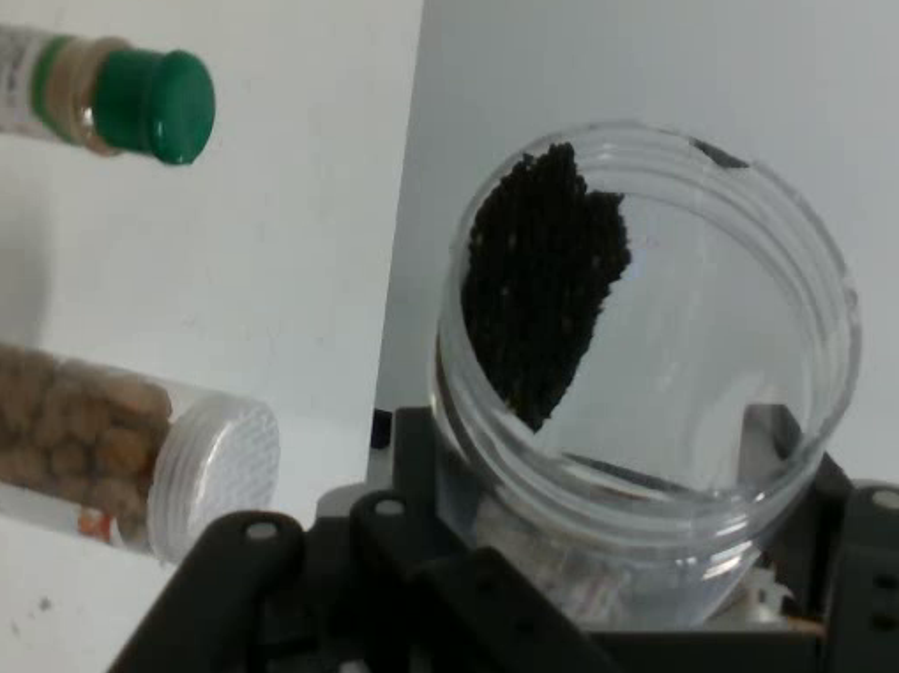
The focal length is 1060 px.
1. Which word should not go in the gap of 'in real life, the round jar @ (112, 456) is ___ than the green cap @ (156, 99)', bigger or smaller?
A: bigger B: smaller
B
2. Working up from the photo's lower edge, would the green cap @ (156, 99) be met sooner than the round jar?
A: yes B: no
B
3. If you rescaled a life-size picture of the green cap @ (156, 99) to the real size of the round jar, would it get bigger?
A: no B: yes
B
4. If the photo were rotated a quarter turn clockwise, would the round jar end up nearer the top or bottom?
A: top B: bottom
A
